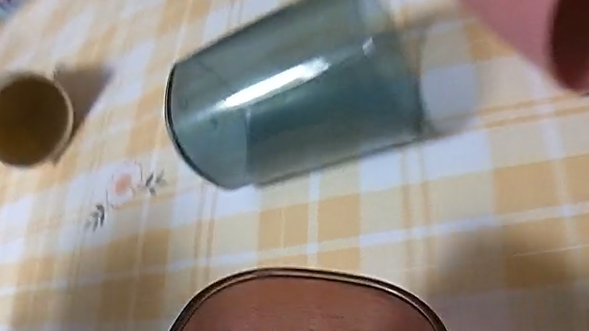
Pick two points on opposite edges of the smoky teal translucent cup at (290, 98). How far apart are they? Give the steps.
Actual size ≈ 6.4 cm
Edge pixels: (255, 21), (322, 166)
Size in the image = √((322 - 255)² + (166 - 21)²) = 160 px
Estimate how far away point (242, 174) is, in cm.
20.8
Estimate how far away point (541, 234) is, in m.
0.168
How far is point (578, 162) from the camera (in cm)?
16.8
